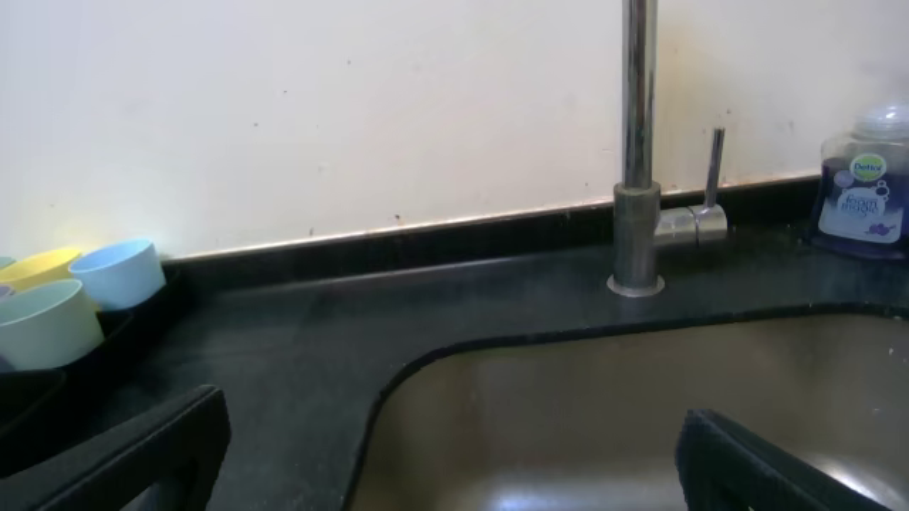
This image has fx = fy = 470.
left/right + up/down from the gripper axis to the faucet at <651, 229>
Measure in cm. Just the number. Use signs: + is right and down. (15.4, 7.8)
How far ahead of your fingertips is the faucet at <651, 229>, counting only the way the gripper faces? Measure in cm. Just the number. 27.3
